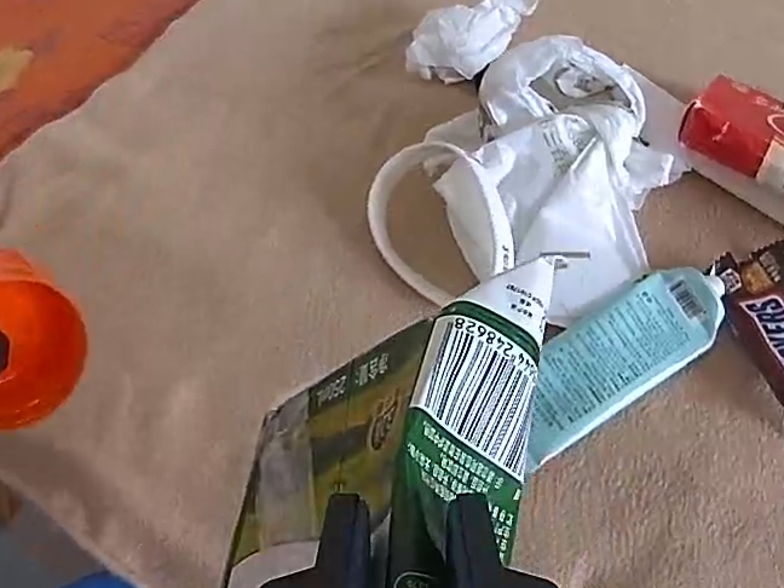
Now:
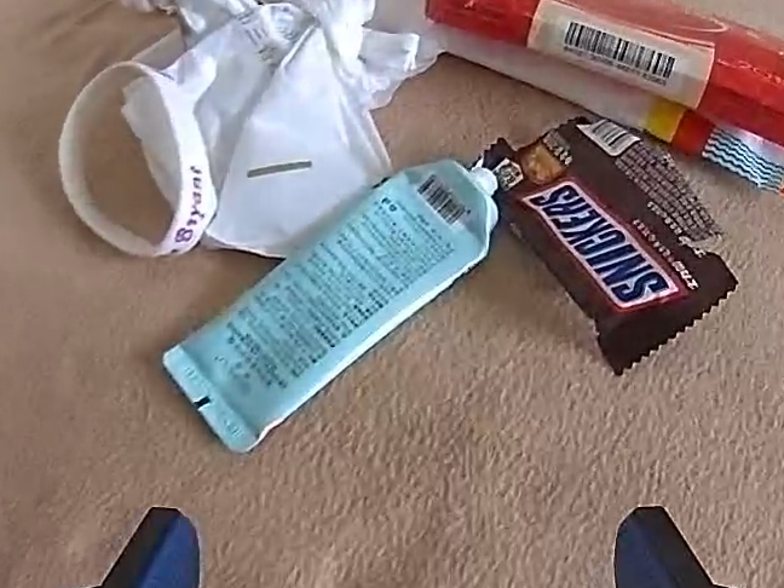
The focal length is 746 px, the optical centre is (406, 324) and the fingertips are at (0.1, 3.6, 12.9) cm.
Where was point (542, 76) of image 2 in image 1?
[761, 201]
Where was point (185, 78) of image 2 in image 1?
[489, 164]
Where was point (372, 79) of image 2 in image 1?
[633, 186]
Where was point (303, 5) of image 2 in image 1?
[589, 119]
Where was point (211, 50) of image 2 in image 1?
[512, 145]
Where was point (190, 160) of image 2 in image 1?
[501, 240]
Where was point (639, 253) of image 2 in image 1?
out of view
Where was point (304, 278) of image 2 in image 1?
[582, 347]
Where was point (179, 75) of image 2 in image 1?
[485, 161]
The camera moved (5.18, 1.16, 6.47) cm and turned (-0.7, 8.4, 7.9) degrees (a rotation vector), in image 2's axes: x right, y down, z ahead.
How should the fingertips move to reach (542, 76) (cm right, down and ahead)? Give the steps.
Same point in image 1: (761, 201)
Lens distortion: too large to triangulate
Depth by eye ≈ 24.6 cm
Right of the camera ≈ 4.7 cm
Down from the camera ≈ -8.6 cm
From the fingertips = (right, down, depth) − fingertips = (4.7, -8.6, 24.6) − (0.1, 3.6, 12.9) = (4.6, -12.2, 11.7) cm
If I closed now, would that point be between the fingertips? no
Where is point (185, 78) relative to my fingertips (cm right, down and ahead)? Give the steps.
Same point in image 1: (489, 164)
Lens distortion: too large to triangulate
Depth by eye ≈ 21.9 cm
Right of the camera ≈ -6.9 cm
Down from the camera ≈ -7.8 cm
From the fingertips = (right, down, depth) − fingertips = (-6.9, -7.8, 21.9) − (0.1, 3.6, 12.9) = (-7.0, -11.4, 9.0) cm
If I closed now, would that point be between the fingertips? no
